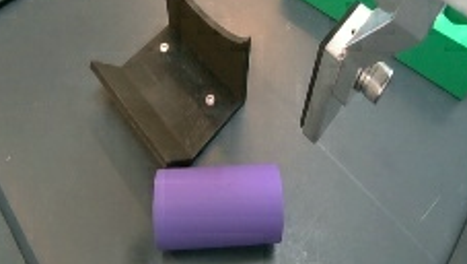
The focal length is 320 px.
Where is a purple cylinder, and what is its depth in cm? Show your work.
Pixel: (194, 209)
Opposite edges: (152, 210), (282, 203)
Size in the image = √((282 − 152)² + (210 − 203)²) = 130 px
Physical size ≈ 9.9 cm
Distance = focal length × physical size ÷ size in the image = 320 × 9.9 ÷ 130 = 24.4 cm
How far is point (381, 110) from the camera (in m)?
0.340
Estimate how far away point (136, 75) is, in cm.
34.9
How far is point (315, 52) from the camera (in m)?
0.374
